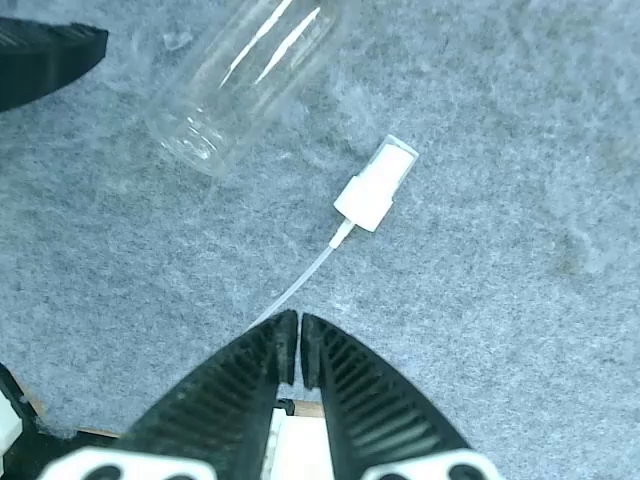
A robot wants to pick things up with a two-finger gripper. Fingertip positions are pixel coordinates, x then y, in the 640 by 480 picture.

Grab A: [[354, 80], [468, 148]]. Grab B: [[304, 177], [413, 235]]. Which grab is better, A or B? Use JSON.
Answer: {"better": "B", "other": "misses"}

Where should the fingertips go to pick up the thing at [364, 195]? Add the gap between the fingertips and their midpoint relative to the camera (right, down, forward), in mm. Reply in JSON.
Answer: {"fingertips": [[321, 151], [420, 226]], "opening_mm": 60, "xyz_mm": [19, -24, 213]}

